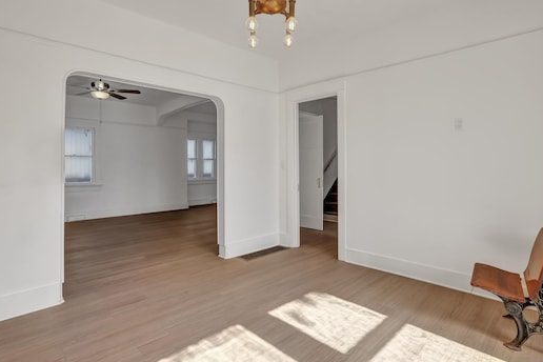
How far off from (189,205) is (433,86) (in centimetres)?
832

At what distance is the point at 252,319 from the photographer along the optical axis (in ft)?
8.73

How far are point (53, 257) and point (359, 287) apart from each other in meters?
3.12

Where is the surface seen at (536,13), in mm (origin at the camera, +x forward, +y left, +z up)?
(2614, -2423, 1536)

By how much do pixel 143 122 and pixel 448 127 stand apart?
7719 mm

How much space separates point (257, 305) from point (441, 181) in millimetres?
2370

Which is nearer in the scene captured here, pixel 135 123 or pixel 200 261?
pixel 200 261

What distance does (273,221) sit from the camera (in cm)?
506

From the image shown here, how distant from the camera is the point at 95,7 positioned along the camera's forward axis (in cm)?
314

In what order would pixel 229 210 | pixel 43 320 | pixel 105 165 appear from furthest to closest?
1. pixel 105 165
2. pixel 229 210
3. pixel 43 320

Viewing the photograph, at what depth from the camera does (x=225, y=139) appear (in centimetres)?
438

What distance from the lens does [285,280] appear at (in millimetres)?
3550

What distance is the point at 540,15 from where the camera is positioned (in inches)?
102

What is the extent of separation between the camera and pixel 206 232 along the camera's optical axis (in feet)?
20.5

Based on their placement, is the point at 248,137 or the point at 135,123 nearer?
the point at 248,137

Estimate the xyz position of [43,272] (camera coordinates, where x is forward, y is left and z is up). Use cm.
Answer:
(293, 215, -86)

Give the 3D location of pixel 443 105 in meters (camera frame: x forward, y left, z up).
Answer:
(3.20, -1.89, 0.83)

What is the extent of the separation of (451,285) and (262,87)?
3717 mm

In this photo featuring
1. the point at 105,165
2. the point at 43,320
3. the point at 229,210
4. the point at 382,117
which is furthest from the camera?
the point at 105,165

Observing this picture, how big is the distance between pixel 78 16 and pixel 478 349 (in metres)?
4.57

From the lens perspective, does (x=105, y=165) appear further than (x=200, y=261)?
Yes

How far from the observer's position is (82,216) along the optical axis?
7.56m

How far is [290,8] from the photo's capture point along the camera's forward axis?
2.10m
